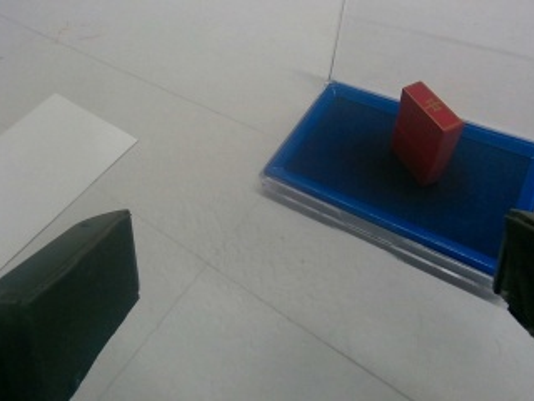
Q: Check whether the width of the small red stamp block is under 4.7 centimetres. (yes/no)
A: yes
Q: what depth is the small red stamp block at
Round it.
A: around 17 centimetres
